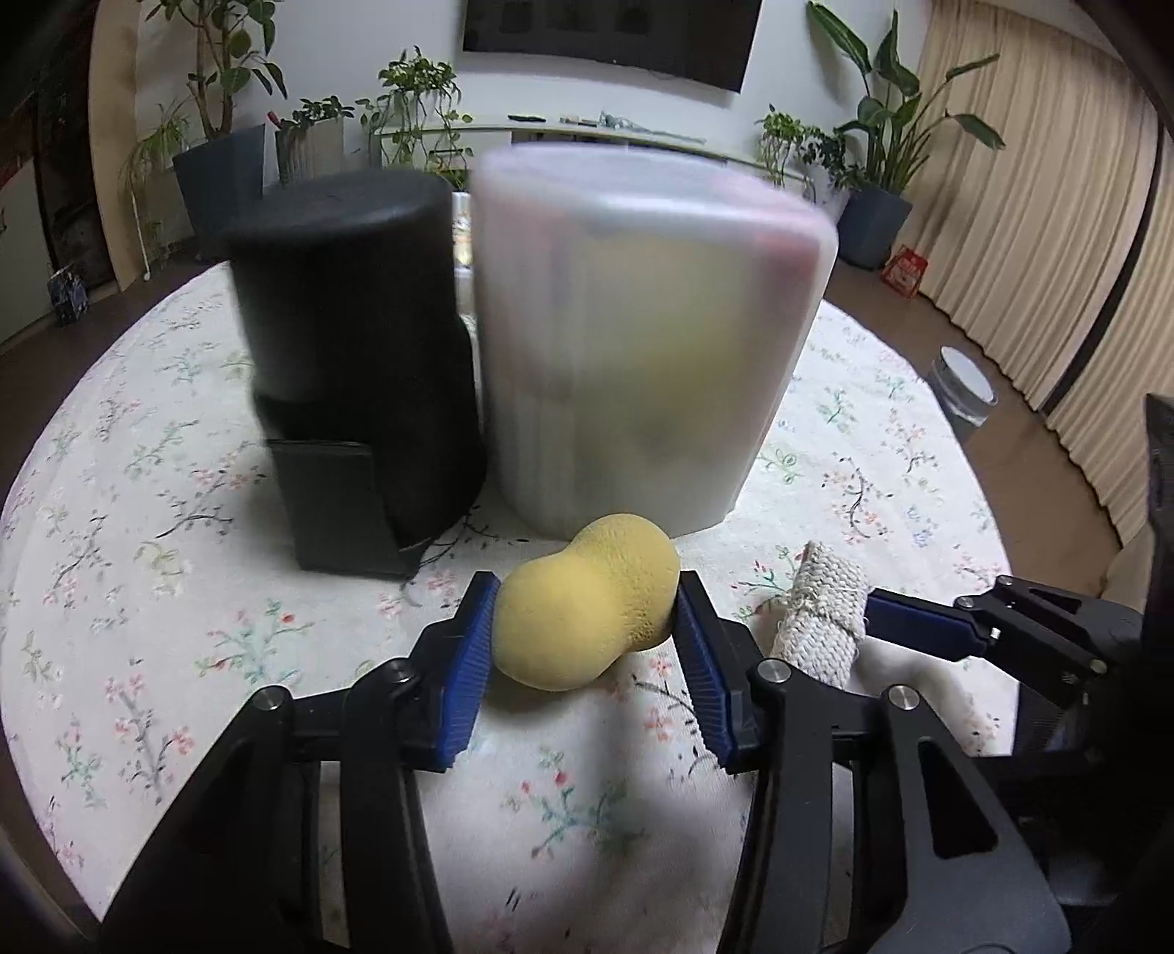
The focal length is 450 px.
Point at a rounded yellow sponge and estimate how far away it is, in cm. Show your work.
Pixel: (588, 604)
Edges: (556, 554), (614, 659)
Apparent size = √((614 − 556)² + (659 − 554)²) = 120 px
True size ≈ 3.0 cm
Distance = focal length × true size / apparent size = 450 × 3.0 / 120 = 11.2 cm
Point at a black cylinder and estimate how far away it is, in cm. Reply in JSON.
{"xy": [356, 336], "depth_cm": 8.9}
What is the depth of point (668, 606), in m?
0.11
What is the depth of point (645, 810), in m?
0.11
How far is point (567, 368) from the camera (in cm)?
11.0
